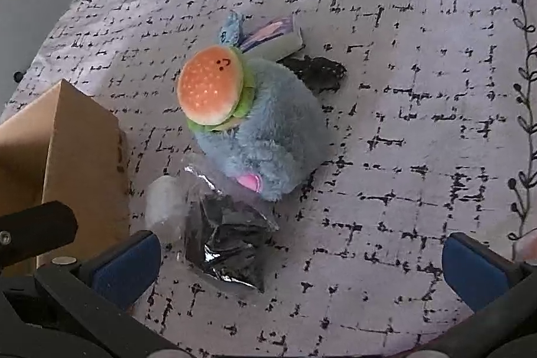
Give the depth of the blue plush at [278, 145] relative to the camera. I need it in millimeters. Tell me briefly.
Measured from the camera, the blue plush at [278, 145] is 264 mm away.
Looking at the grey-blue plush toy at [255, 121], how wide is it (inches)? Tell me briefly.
The grey-blue plush toy at [255, 121] measures 4.2 in across.
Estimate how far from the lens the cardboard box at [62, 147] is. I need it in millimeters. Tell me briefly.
The cardboard box at [62, 147] lies at roughly 310 mm from the camera.
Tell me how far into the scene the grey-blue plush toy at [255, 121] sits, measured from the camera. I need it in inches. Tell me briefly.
The grey-blue plush toy at [255, 121] lies at roughly 10.6 in from the camera.
